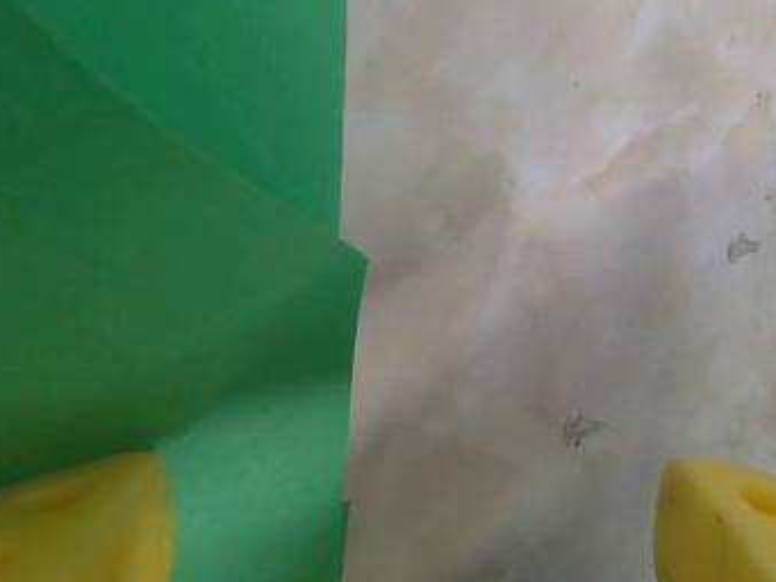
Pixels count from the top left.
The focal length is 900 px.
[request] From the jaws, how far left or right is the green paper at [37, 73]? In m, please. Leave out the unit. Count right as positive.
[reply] -0.031
